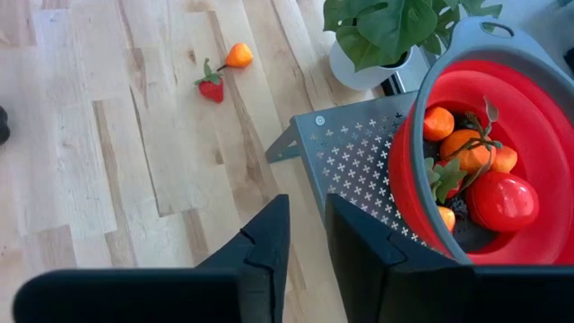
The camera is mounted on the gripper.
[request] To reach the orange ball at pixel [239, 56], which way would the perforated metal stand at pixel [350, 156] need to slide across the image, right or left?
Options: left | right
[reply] left
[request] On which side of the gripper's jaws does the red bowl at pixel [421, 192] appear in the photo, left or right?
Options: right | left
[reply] right
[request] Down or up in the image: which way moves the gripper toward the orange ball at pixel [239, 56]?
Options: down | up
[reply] up
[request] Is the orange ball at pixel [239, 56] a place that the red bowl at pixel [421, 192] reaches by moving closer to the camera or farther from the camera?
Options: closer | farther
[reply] farther
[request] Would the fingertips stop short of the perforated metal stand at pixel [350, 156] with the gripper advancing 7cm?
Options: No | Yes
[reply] Yes
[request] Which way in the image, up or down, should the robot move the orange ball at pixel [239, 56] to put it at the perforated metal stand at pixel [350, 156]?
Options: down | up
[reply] down
